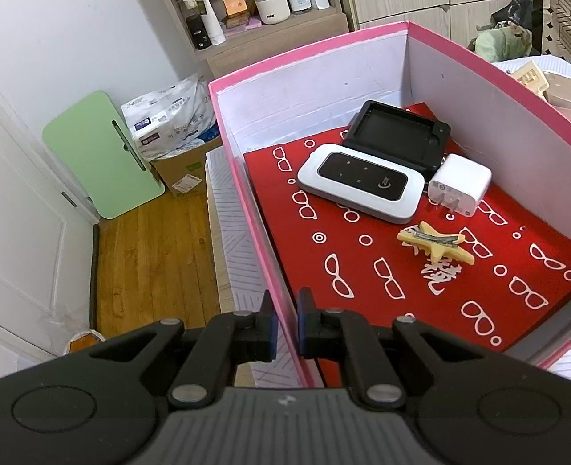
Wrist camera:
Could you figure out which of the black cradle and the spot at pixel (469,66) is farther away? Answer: the black cradle
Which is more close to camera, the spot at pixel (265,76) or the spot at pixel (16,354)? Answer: the spot at pixel (265,76)
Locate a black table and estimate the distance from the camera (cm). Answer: This photo doesn't show any black table.
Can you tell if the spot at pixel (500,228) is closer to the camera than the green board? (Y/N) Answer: Y
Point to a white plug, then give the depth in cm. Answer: (458,185), 22.5 centimeters
